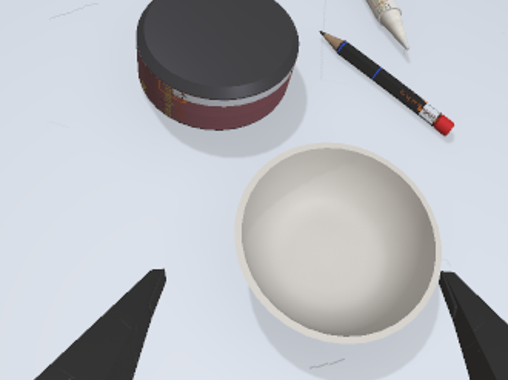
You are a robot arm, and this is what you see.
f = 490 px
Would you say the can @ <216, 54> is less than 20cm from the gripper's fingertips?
yes

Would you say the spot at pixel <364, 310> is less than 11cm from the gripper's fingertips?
yes

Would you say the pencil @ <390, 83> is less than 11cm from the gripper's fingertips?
no

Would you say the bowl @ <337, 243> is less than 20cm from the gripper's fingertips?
yes

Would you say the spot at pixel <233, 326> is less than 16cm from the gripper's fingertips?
yes

